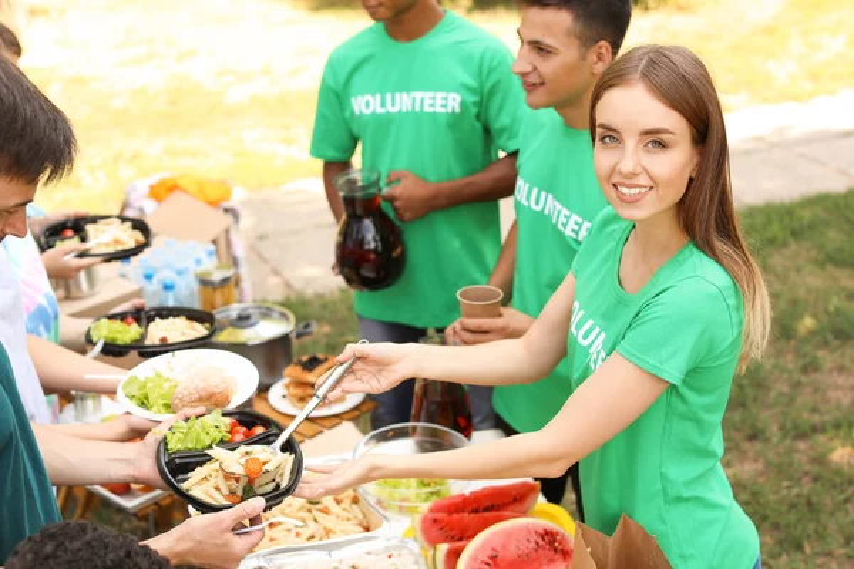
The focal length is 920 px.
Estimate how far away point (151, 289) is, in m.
4.65
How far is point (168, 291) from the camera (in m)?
4.53
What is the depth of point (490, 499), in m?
2.94
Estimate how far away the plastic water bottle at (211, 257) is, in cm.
488.3
